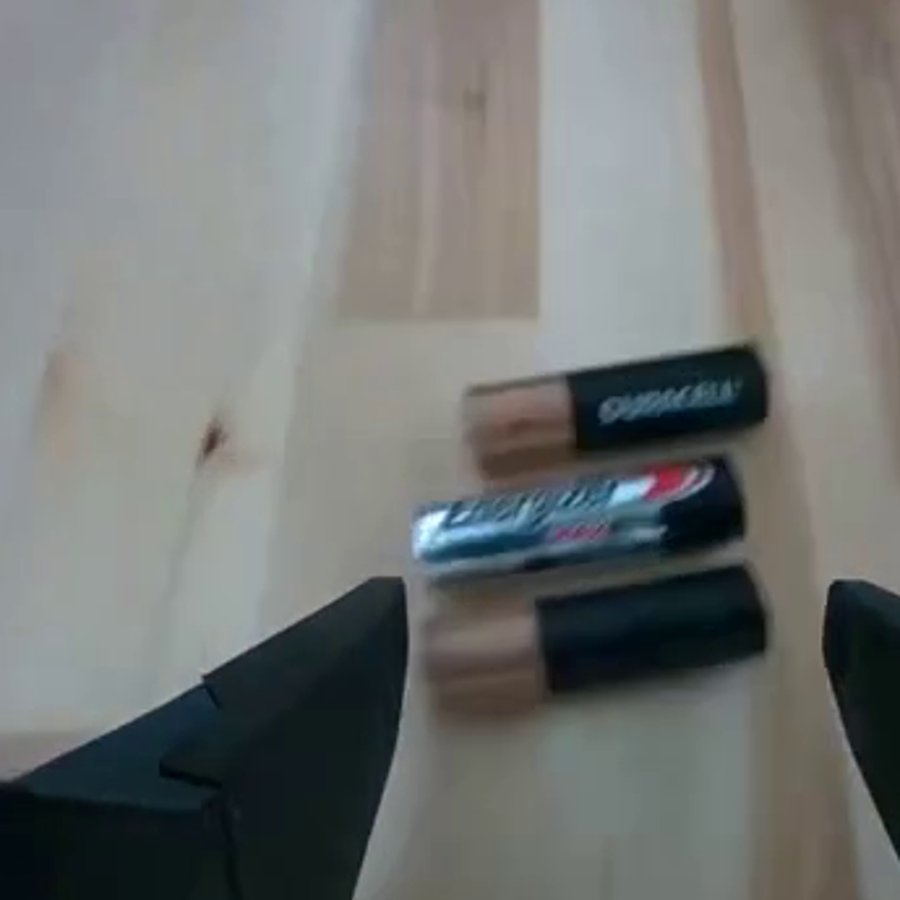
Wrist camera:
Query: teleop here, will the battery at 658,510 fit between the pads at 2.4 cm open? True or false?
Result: True.
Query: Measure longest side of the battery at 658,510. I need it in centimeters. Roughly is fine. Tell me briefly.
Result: 5 cm or so.
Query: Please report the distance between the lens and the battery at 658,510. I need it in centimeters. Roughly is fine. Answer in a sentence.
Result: The camera is 13 cm from the battery at 658,510.
